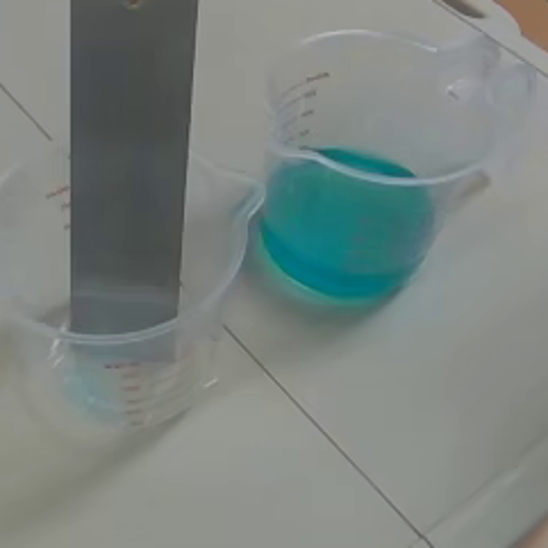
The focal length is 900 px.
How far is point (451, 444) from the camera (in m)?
0.36
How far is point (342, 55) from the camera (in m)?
0.40
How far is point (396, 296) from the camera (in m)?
0.40
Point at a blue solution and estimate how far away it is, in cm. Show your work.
Location: (349, 237)
Opposite edges: (261, 216), (423, 254)
Size in pixels = √((423 − 261)² + (254 − 216)²) = 166 px
Physical size ≈ 7.2 cm
Depth = focal length × physical size ÷ size in pixels = 900 × 7.2 ÷ 166 = 39.0 cm
